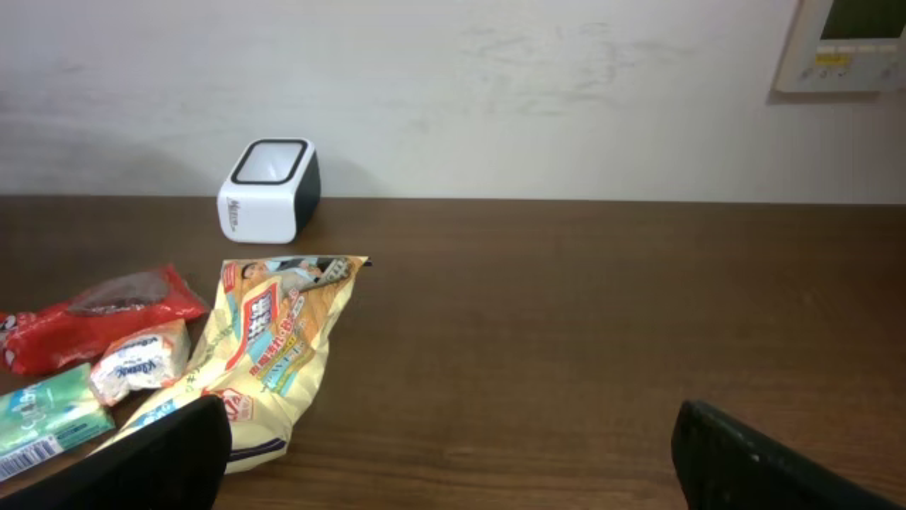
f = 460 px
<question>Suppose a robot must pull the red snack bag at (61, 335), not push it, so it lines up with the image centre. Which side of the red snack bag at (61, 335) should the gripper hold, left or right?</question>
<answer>Right</answer>
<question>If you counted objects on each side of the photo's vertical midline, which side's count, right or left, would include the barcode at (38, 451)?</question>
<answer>Left</answer>
